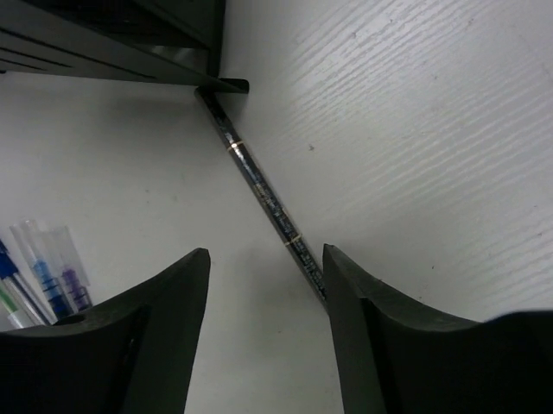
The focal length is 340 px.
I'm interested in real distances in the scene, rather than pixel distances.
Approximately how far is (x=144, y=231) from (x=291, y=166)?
0.335 ft

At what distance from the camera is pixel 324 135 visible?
172 mm

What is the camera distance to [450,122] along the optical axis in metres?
0.16

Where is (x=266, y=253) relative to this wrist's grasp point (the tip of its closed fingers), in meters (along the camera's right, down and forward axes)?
(-0.001, 0.005, 0.042)

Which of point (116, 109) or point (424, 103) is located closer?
point (424, 103)

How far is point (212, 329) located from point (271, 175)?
0.10 m

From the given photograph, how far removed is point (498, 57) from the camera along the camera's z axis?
5.76 inches

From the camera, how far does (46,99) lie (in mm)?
215

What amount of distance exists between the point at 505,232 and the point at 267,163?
0.12 metres

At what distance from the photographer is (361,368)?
8.4cm

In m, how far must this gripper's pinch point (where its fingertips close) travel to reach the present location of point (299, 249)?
0.04

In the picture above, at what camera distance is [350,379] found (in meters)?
0.10

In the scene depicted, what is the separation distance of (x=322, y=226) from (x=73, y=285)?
0.575 ft

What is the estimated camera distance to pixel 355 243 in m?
0.18

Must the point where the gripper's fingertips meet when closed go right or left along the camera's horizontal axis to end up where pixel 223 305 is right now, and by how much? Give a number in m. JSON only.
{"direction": "left", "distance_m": 0.028}

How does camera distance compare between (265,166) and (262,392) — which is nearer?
(265,166)

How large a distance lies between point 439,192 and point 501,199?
0.03 meters

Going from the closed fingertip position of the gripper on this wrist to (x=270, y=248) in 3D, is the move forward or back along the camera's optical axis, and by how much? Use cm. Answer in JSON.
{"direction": "forward", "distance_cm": 4.1}

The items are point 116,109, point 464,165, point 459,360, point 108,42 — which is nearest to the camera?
point 459,360

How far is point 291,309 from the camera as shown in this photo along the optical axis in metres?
0.19

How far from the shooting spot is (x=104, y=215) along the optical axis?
0.22m

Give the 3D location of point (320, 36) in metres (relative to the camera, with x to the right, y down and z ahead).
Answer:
(0.021, -0.084, 0.164)

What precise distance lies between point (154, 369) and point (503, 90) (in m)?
0.17

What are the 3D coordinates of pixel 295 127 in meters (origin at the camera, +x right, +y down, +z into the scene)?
(0.009, -0.042, 0.175)

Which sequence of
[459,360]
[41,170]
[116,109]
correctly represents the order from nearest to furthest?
1. [459,360]
2. [116,109]
3. [41,170]

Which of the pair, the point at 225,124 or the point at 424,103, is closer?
the point at 424,103

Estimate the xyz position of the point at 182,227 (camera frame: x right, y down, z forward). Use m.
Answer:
(-0.057, 0.011, 0.204)
